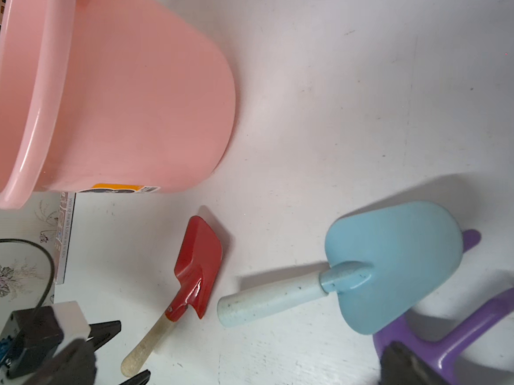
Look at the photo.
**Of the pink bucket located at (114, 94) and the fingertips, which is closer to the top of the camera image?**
The pink bucket located at (114, 94)

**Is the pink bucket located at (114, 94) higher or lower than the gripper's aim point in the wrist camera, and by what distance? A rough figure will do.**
50 mm up

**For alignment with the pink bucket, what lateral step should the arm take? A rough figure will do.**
82 mm to the left

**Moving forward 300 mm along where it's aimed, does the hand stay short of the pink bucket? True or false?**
False

